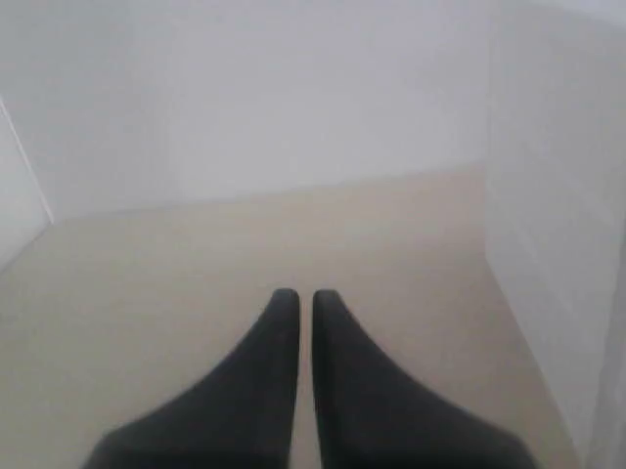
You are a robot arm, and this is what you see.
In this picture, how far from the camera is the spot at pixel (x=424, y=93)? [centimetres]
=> 64.9 cm.
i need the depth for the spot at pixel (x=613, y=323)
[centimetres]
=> 25.0 cm.
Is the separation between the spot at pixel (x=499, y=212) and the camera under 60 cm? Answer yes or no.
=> Yes.
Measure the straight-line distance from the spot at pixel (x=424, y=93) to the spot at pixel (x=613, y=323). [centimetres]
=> 45.5 cm.
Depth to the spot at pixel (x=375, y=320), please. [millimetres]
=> 430 mm.
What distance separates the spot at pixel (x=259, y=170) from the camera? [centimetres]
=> 70.5 cm.
